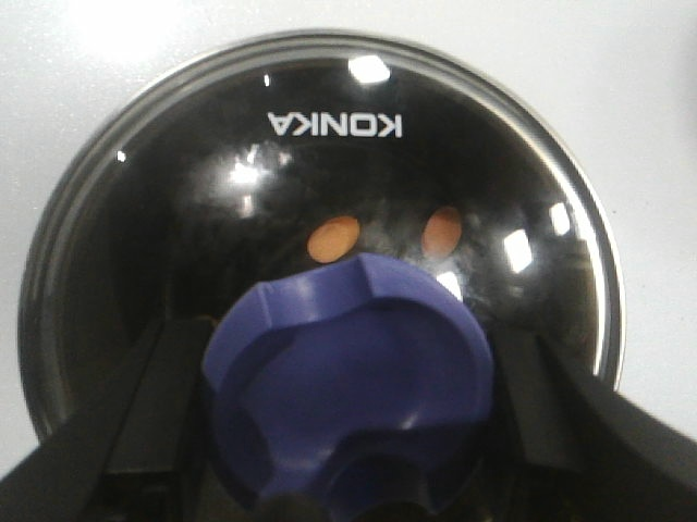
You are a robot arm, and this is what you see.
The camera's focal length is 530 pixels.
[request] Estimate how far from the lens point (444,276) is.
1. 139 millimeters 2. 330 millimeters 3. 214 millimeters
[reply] 3. 214 millimeters
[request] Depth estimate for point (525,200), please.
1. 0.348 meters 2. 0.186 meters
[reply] 2. 0.186 meters
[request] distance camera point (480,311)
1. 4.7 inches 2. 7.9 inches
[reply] 2. 7.9 inches
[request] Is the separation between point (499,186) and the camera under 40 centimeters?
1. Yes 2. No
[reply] 1. Yes
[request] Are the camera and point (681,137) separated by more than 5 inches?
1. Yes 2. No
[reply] 1. Yes
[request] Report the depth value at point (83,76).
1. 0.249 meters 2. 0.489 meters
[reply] 1. 0.249 meters
